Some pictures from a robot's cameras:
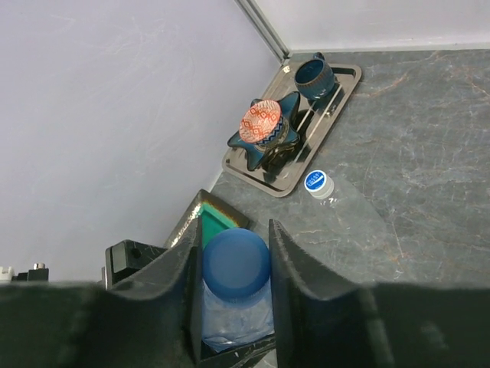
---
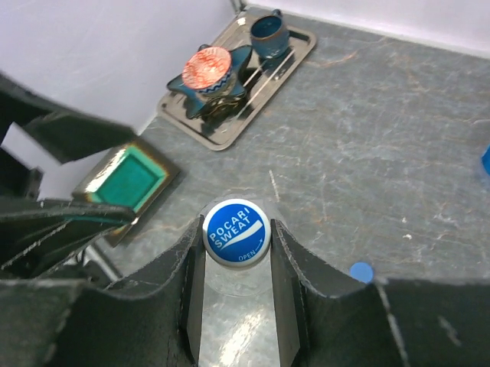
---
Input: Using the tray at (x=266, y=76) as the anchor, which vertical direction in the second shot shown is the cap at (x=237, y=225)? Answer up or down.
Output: down
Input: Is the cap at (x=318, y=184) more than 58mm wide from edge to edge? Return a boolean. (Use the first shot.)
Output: False
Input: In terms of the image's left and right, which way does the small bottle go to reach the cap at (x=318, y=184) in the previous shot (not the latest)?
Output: right
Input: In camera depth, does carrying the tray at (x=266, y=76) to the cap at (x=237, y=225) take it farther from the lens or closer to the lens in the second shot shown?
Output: closer
